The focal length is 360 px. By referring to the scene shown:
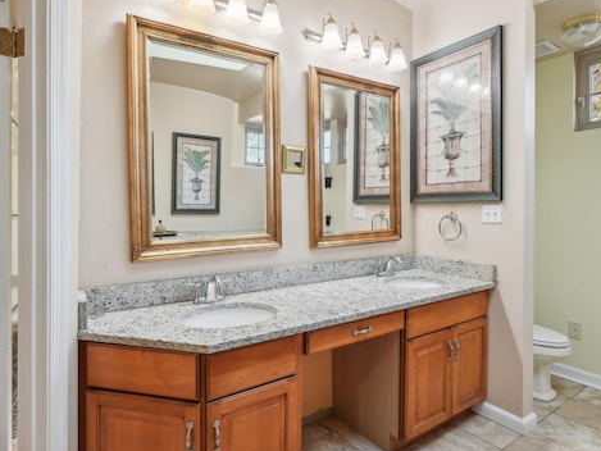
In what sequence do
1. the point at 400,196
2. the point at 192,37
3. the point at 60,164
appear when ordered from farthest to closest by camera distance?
the point at 400,196 > the point at 192,37 > the point at 60,164

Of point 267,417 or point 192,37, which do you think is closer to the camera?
point 267,417

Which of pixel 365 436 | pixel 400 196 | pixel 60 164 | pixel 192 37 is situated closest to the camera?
pixel 60 164

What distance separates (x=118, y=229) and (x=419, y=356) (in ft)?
4.86

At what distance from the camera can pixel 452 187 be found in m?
2.19

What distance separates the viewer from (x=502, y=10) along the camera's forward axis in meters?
1.92

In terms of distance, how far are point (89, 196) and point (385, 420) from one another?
1699 mm

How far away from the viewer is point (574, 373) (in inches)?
101

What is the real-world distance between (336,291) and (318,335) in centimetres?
43

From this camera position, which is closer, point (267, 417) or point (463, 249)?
point (267, 417)

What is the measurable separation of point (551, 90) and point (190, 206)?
2.69m

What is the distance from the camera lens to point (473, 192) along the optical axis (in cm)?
209

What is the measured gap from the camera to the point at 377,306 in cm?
157

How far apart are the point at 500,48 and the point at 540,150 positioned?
1.11 m

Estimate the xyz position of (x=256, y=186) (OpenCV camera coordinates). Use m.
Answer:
(-0.22, -0.20, 1.79)

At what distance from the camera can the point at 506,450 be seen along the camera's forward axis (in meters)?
1.84

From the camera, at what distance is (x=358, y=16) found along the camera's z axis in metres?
2.11

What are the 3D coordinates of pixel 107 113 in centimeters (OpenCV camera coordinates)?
(-78, -45, 139)

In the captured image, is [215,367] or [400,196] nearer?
[215,367]

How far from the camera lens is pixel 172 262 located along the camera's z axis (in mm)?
1576

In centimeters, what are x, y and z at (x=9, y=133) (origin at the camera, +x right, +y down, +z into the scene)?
(-98, -31, 117)

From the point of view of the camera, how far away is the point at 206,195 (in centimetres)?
168

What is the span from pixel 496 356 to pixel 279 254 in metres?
1.36
